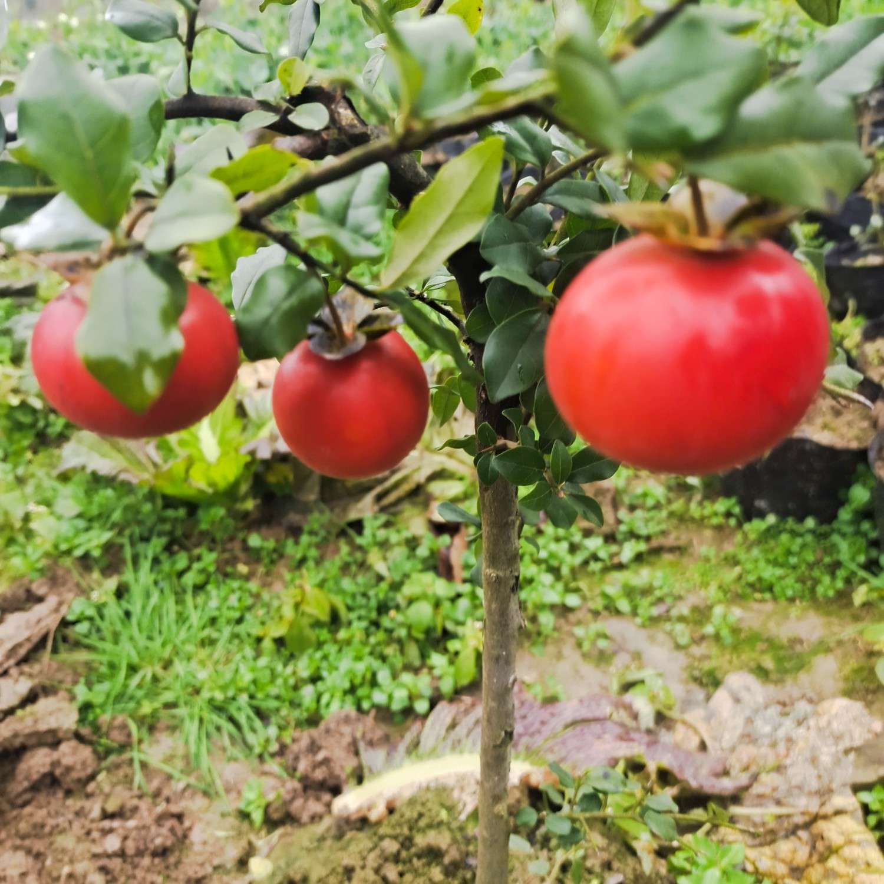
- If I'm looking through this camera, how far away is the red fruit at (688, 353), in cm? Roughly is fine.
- 19 centimetres.
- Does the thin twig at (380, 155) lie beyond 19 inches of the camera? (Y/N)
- N.
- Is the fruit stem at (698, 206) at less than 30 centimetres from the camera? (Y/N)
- Y.
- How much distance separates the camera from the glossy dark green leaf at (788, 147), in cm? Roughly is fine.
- About 18 centimetres from the camera.
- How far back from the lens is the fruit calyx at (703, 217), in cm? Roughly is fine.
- I'd say 19 centimetres.
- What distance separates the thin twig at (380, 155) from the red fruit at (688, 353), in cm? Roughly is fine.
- Around 7 centimetres, point to point.
